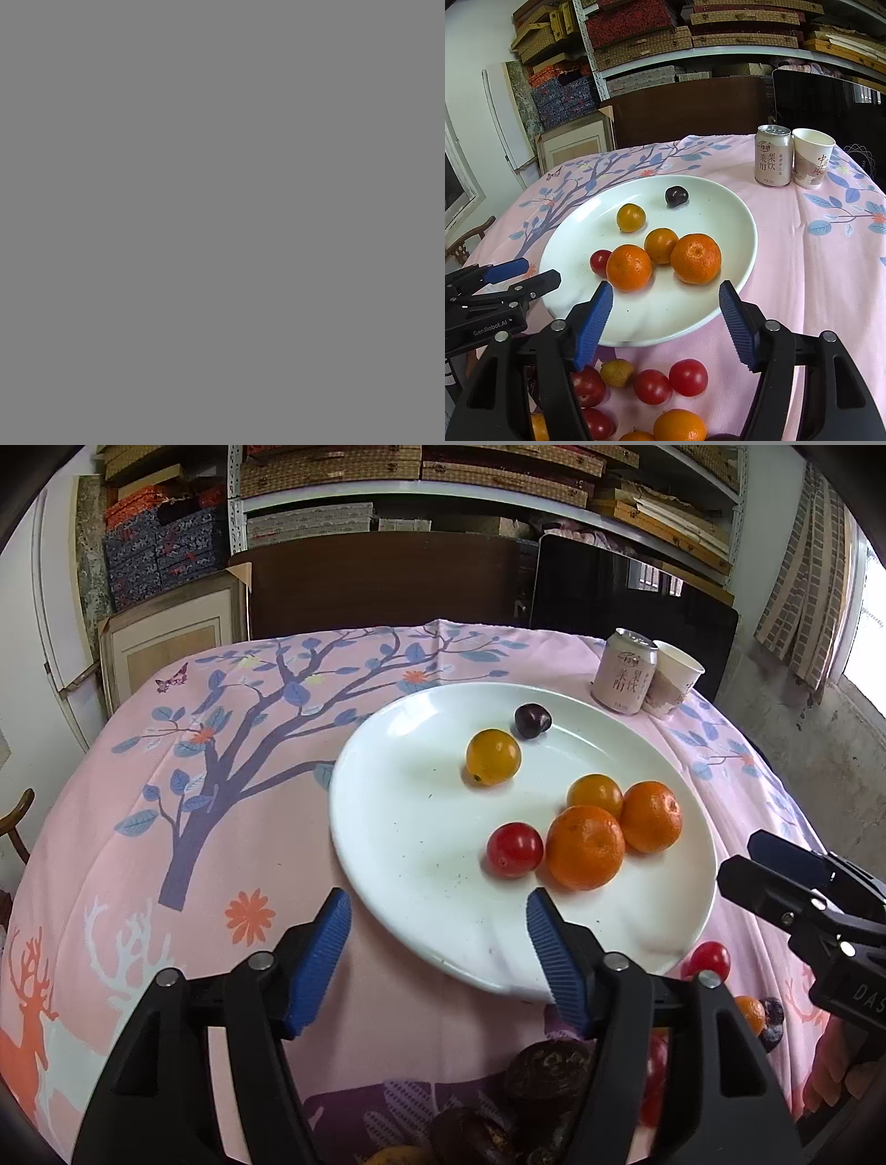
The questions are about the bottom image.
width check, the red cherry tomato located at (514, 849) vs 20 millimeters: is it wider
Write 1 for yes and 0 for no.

1

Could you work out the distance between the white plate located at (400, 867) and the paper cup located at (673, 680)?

Straight line: 366 millimeters.

